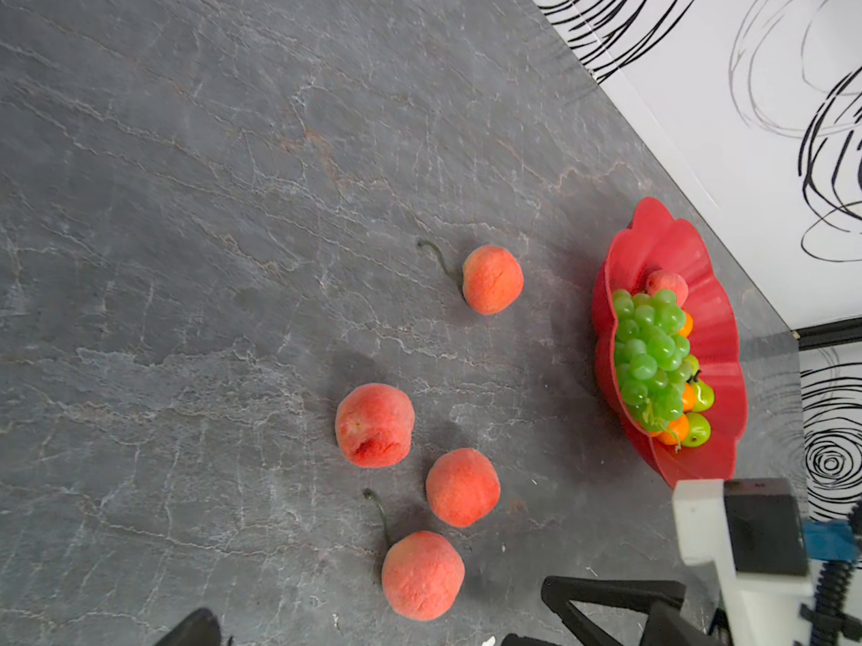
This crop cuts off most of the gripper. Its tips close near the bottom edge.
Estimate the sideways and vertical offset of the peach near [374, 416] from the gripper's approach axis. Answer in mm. left 28 millimetres, down 35 millimetres
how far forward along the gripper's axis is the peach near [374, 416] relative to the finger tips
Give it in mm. 132 millimetres
